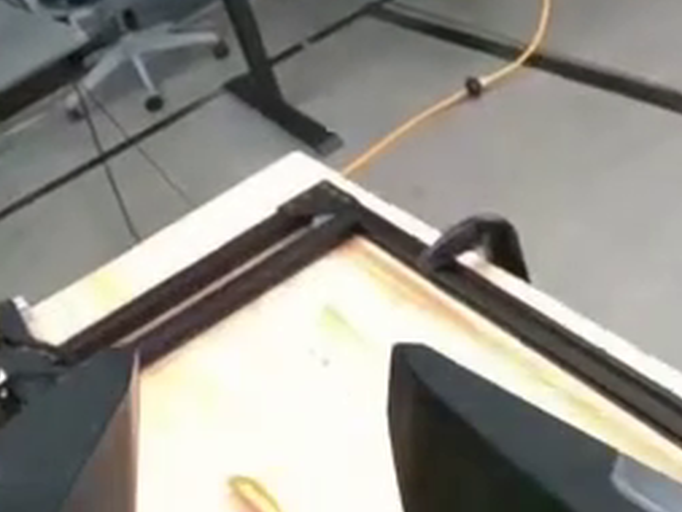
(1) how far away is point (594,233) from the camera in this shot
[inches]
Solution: around 85.4 inches
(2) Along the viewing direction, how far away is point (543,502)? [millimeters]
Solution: around 73 millimeters
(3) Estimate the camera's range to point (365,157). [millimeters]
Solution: around 2688 millimeters
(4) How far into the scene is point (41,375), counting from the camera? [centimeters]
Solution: around 73.2 centimeters
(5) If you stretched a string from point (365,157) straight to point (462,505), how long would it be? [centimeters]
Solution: around 262.1 centimeters
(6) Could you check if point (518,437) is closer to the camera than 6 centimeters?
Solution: no
